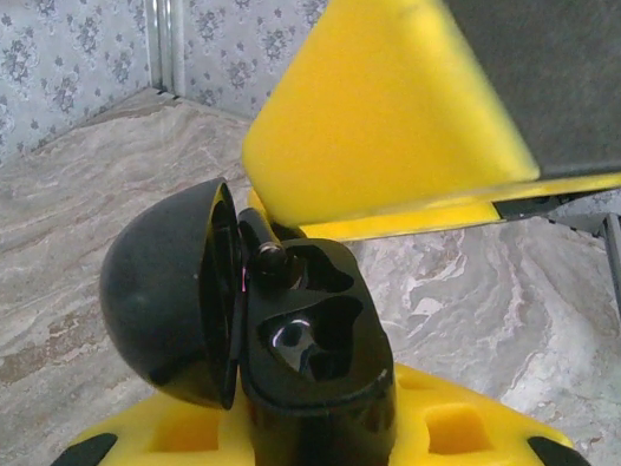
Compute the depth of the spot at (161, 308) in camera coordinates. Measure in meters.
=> 0.054 meters
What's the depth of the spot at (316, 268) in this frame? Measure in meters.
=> 0.089 meters
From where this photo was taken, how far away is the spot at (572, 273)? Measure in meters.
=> 0.544 meters
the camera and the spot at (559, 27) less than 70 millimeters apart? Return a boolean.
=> True
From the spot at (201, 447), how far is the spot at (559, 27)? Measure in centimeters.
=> 7.4 centimeters
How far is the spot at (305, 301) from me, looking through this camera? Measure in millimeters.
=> 75 millimeters
